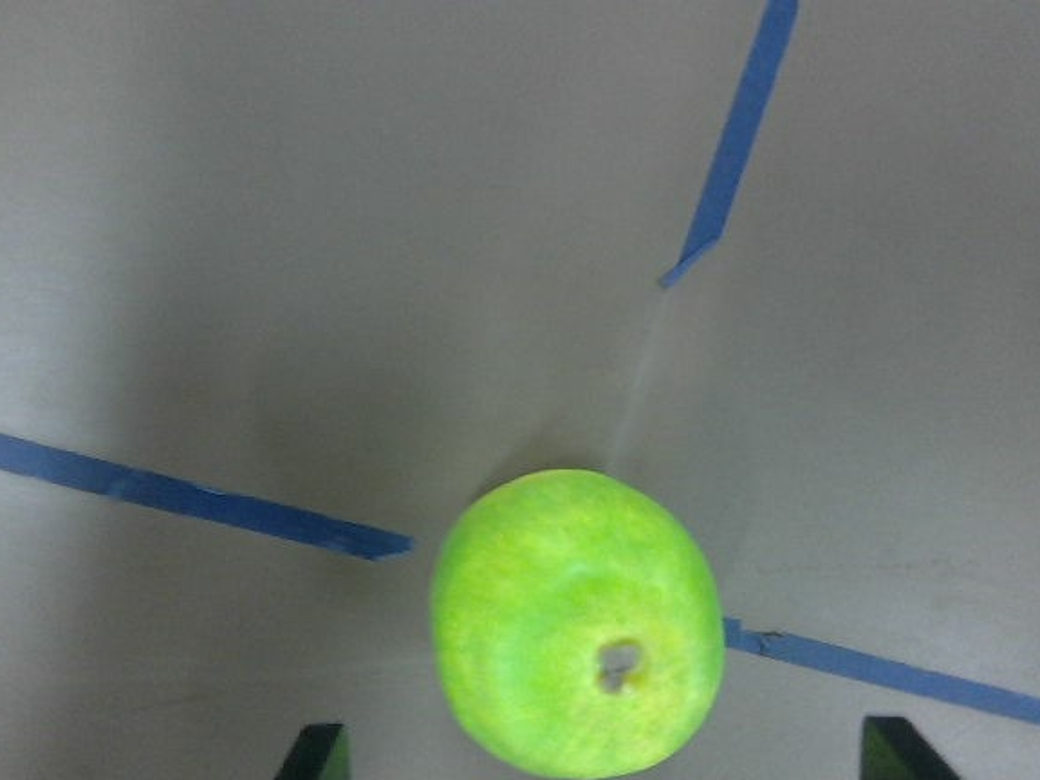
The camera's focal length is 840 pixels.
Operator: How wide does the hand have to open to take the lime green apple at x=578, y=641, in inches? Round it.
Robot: ~3 inches.
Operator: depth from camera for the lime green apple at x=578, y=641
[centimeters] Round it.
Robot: ~20 centimeters.
